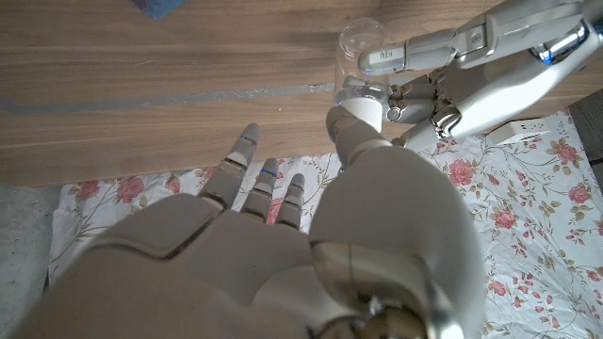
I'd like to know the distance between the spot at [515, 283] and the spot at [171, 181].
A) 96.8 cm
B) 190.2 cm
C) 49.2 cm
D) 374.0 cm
A

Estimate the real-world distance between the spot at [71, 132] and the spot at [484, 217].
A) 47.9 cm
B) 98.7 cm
B

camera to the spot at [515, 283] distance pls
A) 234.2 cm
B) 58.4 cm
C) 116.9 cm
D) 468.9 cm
B

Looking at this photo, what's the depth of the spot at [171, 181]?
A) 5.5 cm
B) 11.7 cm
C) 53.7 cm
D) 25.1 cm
C

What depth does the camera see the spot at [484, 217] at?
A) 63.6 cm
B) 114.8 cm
A

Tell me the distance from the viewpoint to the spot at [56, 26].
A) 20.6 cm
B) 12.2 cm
A

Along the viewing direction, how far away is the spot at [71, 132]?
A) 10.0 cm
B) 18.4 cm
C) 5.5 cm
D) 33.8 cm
D

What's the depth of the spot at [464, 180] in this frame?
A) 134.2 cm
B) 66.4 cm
B

